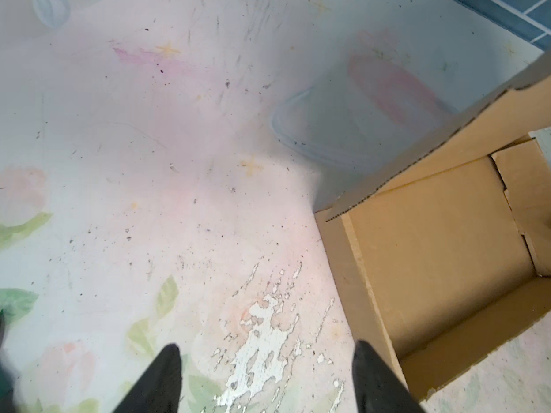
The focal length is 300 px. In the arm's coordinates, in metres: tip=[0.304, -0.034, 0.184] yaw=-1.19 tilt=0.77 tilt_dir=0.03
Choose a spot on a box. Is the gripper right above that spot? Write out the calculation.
Box: at (442, 252)
Where the gripper would land: (196, 299)
Offset right in the image ≈ 0.278 m
Offset up in the image ≈ 0.037 m
Image right, in the arm's axes = (cos(yaw), sin(yaw)) = (cos(-1.19), sin(-1.19)) = (0.372, -0.928)
Image up, in the arm's axes = (-sin(yaw), cos(yaw)) = (0.928, 0.372)
Move = offset right × image right + offset up × image up = 0.278 × (0.372, -0.928) + 0.037 × (0.928, 0.372) = (0.138, -0.244) m
Target = tip + move = (0.304, -0.034) + (0.138, -0.244) = (0.442, -0.278) m
Distance to move = √(0.138² + (-0.244)²) = 0.280 m
Lined up (within 0.02 m)? 0.280 ≥ 0.02, so no
